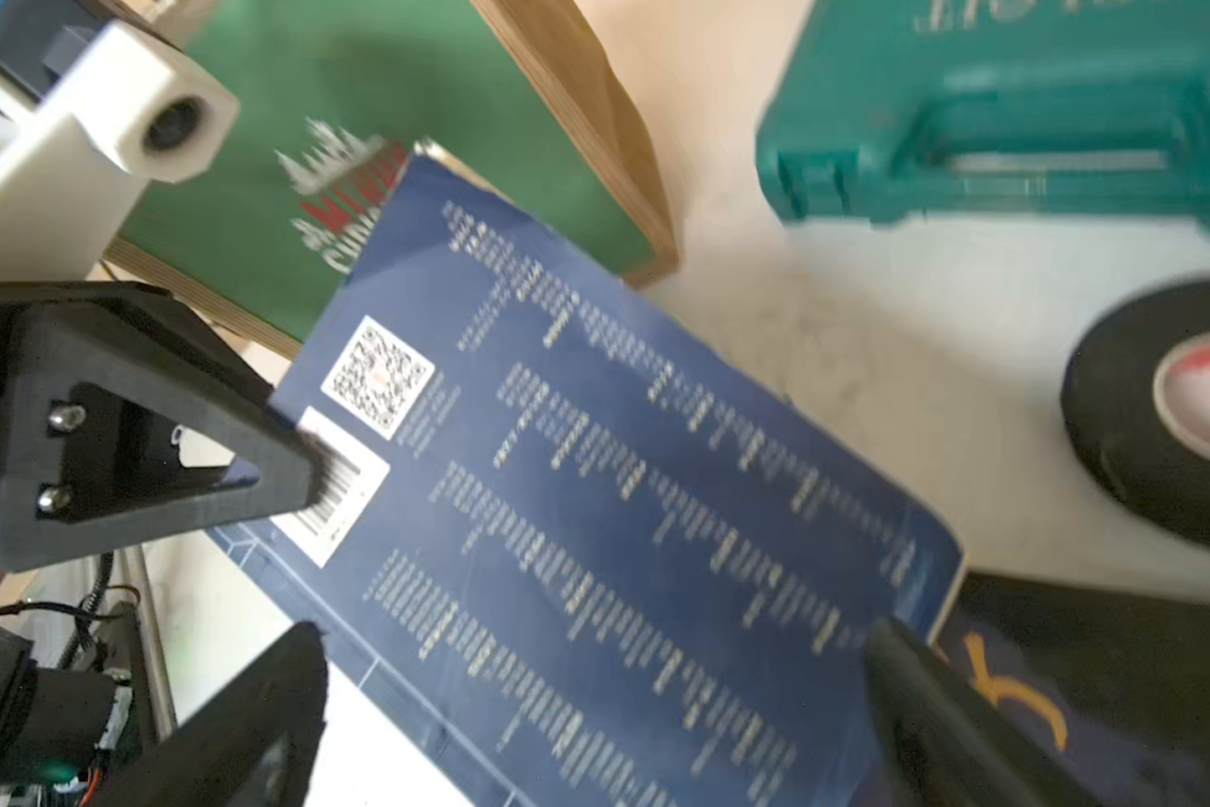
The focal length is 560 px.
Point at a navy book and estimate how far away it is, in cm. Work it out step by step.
Pixel: (594, 564)
Edge pixels: (289, 371), (854, 789)
Size in the image = √((854 − 289)² + (789 − 371)²) = 703 px
Physical size ≈ 18.8 cm
Distance = focal length × physical size ÷ size in the image = 560 × 18.8 ÷ 703 = 15.0 cm
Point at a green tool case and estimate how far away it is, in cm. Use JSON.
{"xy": [1090, 37], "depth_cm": 22.7}
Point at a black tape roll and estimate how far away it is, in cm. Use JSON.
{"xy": [1163, 487], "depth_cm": 18.2}
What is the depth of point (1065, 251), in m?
0.24
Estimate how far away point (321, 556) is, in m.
0.16
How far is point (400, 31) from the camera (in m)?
0.24
